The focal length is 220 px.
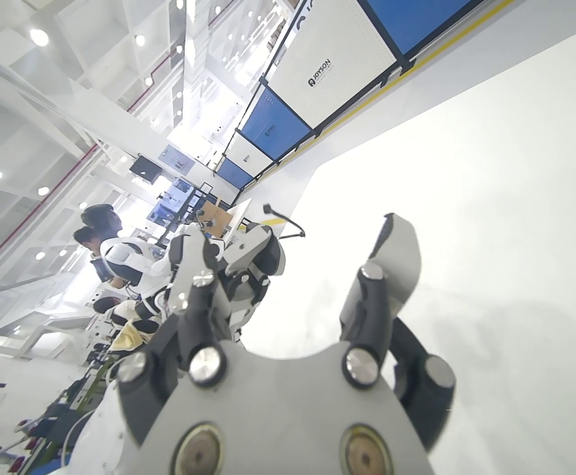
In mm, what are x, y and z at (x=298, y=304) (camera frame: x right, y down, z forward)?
(14, 150, 397)

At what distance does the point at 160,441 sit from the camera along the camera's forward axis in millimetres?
45

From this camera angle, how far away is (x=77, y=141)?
4101mm

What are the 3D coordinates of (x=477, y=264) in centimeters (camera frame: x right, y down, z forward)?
(19.1, 3.9, 21.0)

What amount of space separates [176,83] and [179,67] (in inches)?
13.52

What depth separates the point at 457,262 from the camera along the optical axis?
224 mm

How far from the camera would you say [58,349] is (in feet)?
11.306

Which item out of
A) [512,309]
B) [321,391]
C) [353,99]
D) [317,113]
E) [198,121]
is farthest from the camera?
[198,121]

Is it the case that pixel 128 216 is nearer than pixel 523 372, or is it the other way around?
pixel 523 372

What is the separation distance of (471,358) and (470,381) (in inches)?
0.70

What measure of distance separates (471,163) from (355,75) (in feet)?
8.159

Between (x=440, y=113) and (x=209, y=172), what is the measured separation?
5130 millimetres

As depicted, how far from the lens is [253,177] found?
468.9 cm

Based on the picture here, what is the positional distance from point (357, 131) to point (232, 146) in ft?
9.589

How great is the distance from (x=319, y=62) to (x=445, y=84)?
4.577 feet

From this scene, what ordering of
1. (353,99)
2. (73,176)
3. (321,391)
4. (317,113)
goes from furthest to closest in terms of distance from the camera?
(73,176)
(317,113)
(353,99)
(321,391)

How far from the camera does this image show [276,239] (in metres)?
0.179

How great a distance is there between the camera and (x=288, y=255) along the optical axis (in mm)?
532

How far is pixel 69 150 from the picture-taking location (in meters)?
3.949

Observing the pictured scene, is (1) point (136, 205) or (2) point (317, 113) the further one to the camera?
(1) point (136, 205)

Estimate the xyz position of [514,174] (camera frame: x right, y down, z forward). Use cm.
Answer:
(24.7, -5.8, 22.6)

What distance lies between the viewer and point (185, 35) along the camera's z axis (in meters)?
4.286

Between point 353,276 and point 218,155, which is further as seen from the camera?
point 218,155
